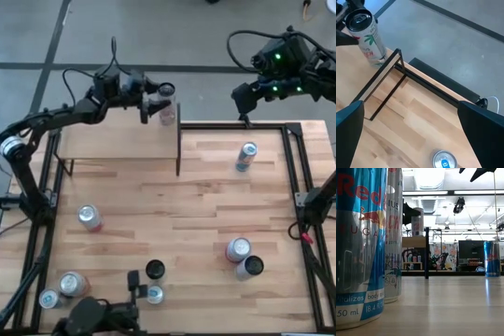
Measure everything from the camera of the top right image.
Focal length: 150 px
Input: How far is the can at 366,34 laterally from where the fingertips are? No need to be exact.
Output: 8 centimetres left
Input: if the hand moves 10 centimetres straight ahead, does it still fall short of the can at 366,34
Output: yes
Input: In the camera on the hand, the can at 366,34 is how much up or down from the gripper center line? No need to be exact.
Output: 4 centimetres up
